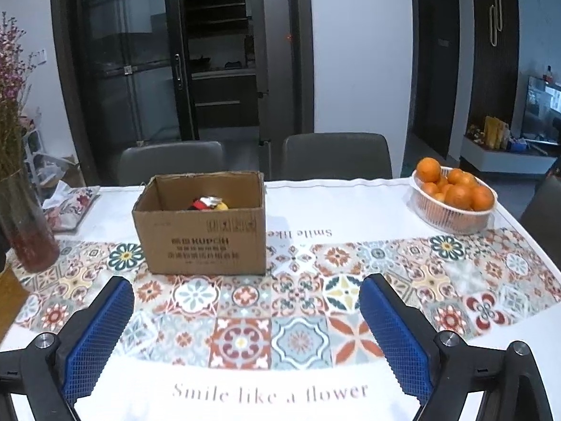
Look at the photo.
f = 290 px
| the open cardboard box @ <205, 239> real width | 23.1 centimetres |
